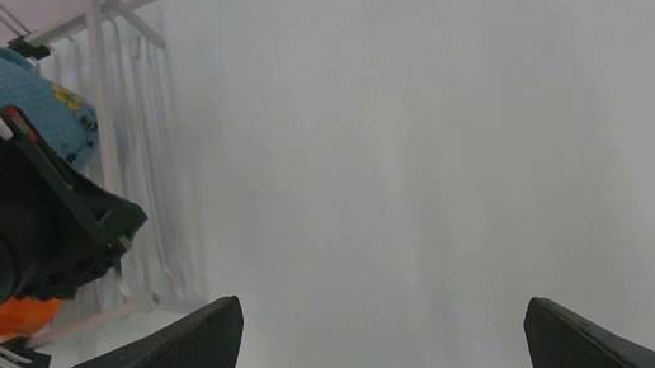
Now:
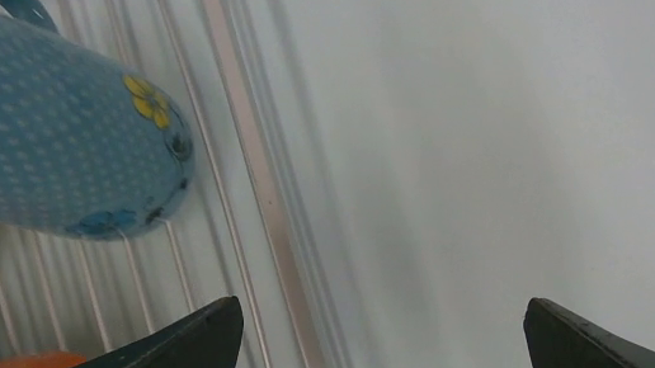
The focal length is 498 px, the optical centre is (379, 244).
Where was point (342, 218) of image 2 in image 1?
out of view
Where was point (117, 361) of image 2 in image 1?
on the gripper
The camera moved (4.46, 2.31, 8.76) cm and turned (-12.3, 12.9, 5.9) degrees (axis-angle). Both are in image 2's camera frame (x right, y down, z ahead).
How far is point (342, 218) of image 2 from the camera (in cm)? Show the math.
In image 1: out of view, so can't triangulate
Estimated depth: about 28.7 cm
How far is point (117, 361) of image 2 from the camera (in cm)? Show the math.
In image 1: it moves with the camera, so can't triangulate
Estimated depth: about 9.6 cm
